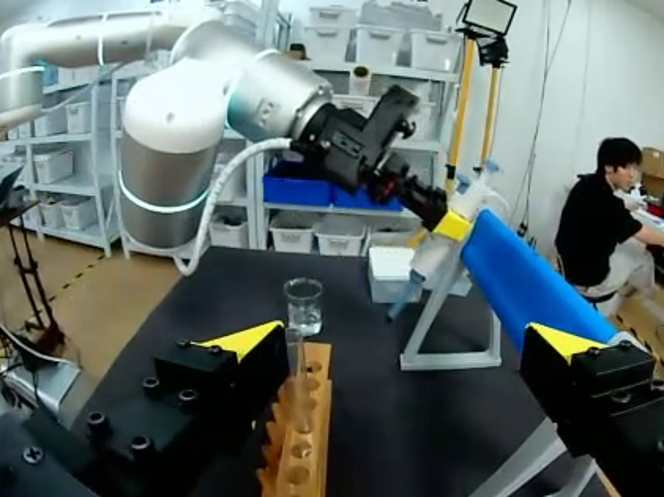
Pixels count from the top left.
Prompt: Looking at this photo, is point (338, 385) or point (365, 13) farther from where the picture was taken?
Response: point (365, 13)

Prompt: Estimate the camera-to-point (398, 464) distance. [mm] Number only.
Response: 335

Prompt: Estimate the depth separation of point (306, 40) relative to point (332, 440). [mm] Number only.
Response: 1327

